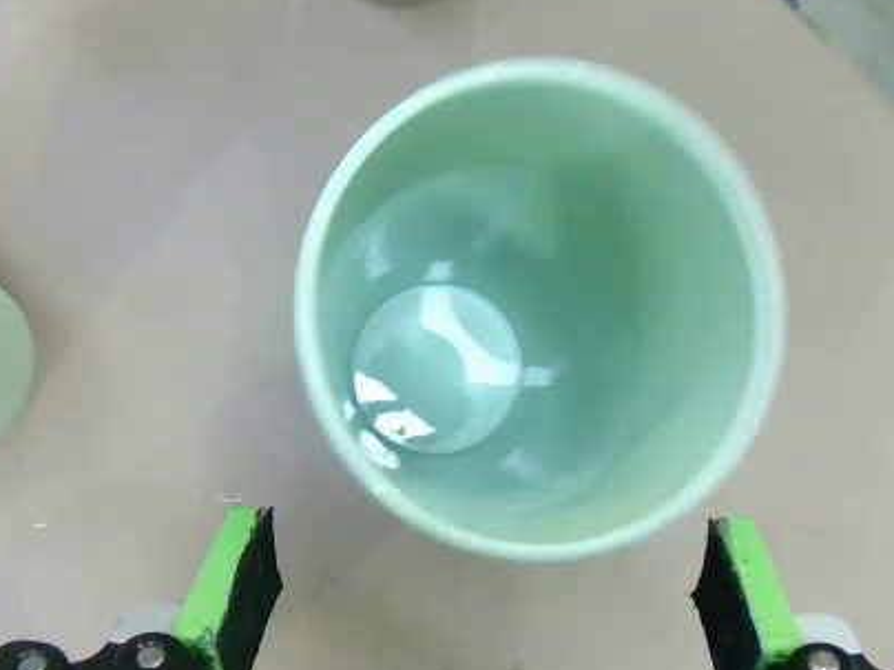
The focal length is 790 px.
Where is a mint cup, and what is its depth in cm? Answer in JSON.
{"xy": [580, 220], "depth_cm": 19.3}
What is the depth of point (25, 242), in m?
0.28
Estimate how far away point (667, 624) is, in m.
0.28
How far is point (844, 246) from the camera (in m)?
0.32
